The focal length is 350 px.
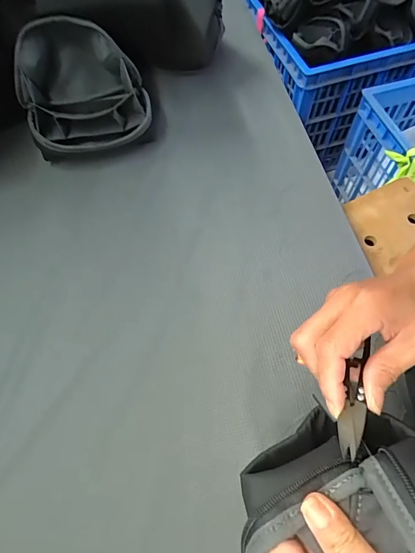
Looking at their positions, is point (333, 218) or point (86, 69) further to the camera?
point (86, 69)

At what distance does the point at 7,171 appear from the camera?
534mm

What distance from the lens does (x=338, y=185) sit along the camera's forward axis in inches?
51.60

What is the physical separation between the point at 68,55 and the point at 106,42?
0.070 metres

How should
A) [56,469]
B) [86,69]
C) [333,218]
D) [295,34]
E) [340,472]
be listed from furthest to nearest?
[295,34]
[86,69]
[333,218]
[56,469]
[340,472]

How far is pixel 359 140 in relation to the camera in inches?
43.40

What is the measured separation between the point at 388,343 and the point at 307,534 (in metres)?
0.119

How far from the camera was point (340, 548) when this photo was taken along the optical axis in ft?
0.582

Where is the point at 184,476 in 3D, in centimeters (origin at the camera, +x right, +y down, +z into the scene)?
(-2.2, 18.9, 33.1)

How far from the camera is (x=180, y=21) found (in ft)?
1.661

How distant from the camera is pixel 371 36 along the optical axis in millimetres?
1033

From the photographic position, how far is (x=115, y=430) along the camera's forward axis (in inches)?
13.93

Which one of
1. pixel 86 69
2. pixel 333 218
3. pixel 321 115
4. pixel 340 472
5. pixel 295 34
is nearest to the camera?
pixel 340 472

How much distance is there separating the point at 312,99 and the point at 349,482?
120.9 cm

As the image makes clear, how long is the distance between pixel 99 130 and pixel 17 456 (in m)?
0.418

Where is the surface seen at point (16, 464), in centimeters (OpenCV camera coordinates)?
(-17.9, 17.6, 32.8)

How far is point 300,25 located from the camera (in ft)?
3.474

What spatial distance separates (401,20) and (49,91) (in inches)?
41.36

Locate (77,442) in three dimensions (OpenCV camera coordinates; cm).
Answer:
(-12.7, 16.2, 34.2)

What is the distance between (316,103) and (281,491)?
123.8cm

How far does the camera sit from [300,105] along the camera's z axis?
117.1cm

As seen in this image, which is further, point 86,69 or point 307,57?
point 307,57

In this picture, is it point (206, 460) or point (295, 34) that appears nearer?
point (206, 460)
